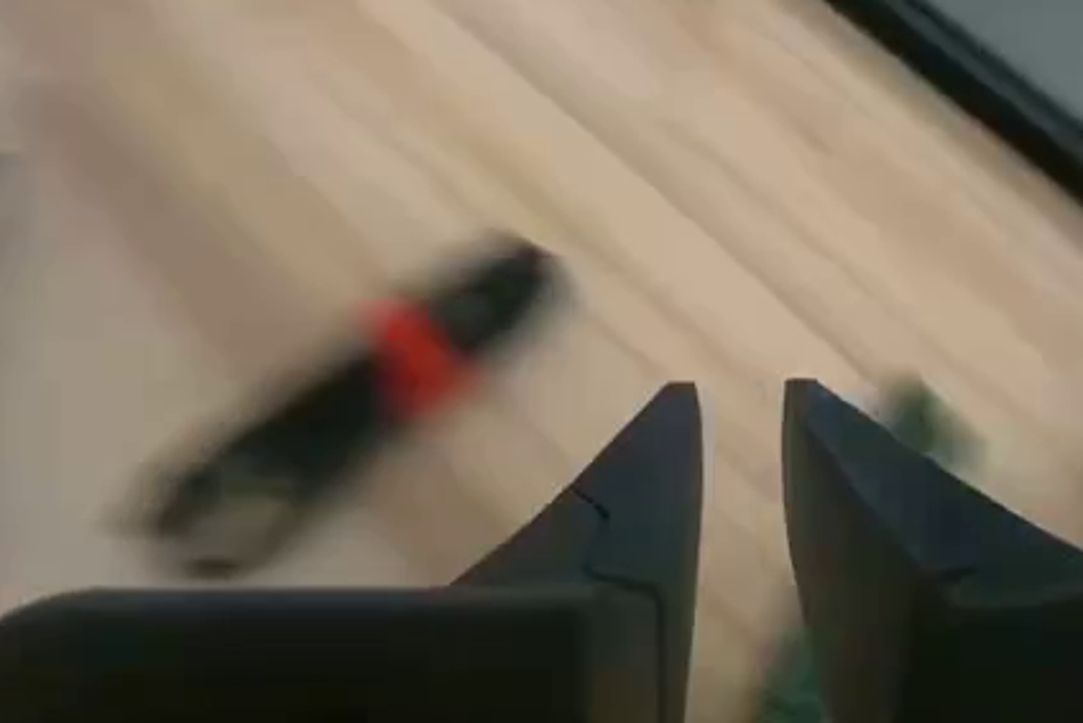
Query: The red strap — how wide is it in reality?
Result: 1.8 centimeters
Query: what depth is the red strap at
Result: 23.0 centimeters
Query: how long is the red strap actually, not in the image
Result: 2.9 centimeters
